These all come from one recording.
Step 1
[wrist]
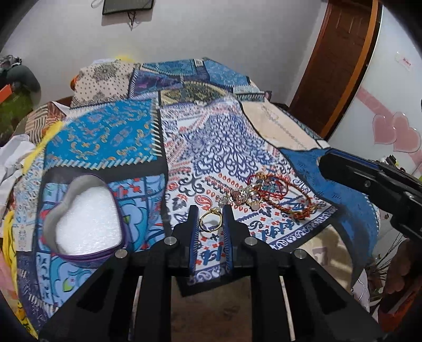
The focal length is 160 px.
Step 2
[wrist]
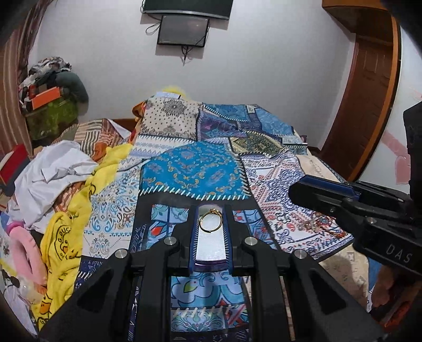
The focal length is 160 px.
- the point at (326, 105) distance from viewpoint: 164 cm
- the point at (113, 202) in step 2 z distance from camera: 25 cm
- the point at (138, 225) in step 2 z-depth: 23 cm
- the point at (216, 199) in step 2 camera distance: 30 cm
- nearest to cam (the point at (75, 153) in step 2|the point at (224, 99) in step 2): the point at (75, 153) in step 2
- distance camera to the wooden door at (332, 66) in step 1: 116 cm
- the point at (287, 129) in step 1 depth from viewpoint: 33 cm
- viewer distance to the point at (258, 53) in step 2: 120 cm
